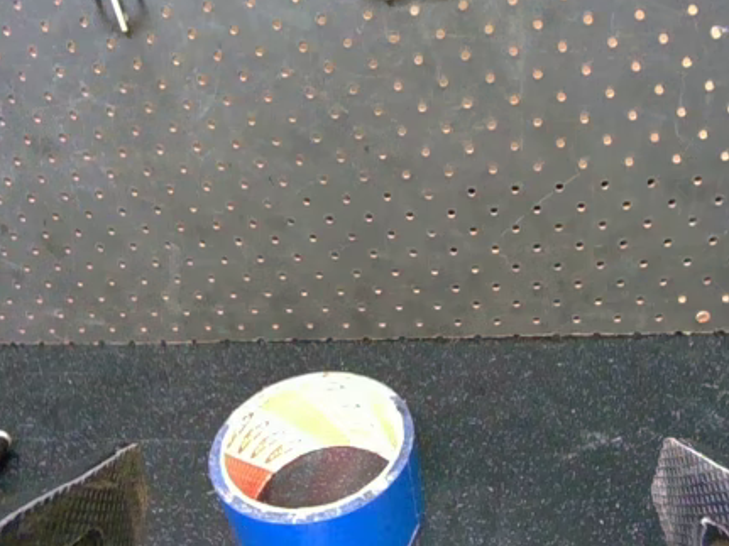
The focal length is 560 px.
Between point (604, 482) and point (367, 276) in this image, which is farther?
point (367, 276)

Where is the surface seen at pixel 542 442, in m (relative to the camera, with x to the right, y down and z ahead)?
(0.094, 0.089, 0.285)

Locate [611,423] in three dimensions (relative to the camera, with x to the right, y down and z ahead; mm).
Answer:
(133, 81, 287)

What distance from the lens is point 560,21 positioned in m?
0.279

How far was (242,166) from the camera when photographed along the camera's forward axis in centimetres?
35.1

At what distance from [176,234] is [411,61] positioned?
19.3 cm

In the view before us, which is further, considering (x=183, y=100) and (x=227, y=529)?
(x=183, y=100)

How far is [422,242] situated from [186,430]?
182mm

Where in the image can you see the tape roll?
(315,475)

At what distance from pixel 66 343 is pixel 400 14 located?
348 mm

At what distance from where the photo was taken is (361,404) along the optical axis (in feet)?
0.918

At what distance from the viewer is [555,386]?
318 millimetres

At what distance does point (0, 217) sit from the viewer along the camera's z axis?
0.403 m

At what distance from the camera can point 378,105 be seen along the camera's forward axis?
1.040 ft

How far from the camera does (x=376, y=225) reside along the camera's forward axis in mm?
349

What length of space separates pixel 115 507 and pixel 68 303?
0.381 metres

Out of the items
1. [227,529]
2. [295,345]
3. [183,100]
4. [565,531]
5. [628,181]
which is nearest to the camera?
[565,531]

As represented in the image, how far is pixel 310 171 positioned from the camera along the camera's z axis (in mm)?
342
